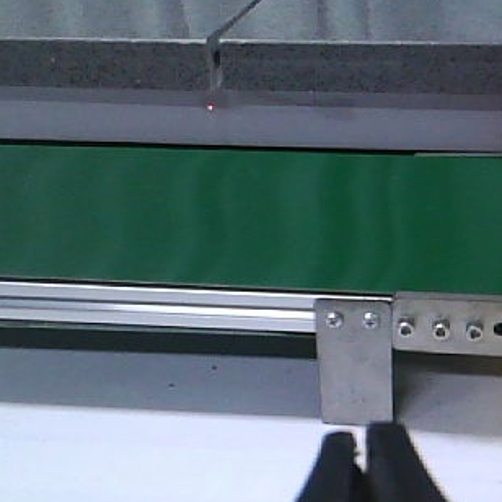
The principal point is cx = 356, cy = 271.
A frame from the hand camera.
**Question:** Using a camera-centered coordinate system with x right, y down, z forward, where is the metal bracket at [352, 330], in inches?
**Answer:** (-0.1, 1.0, 13.6)

